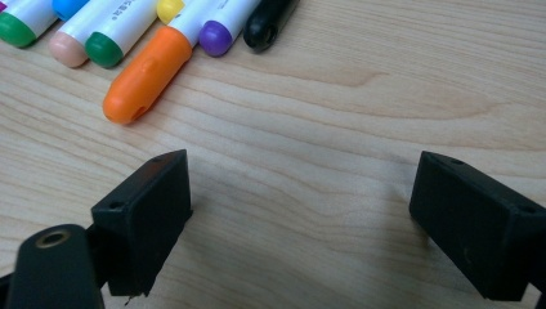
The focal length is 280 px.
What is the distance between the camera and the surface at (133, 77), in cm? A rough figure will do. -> 11
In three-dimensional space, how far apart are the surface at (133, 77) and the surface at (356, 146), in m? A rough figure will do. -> 0.09
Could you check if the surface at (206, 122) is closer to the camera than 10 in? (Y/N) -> Y
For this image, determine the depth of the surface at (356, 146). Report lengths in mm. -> 115
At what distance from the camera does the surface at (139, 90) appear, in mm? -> 112
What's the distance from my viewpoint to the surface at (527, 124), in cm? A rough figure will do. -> 12
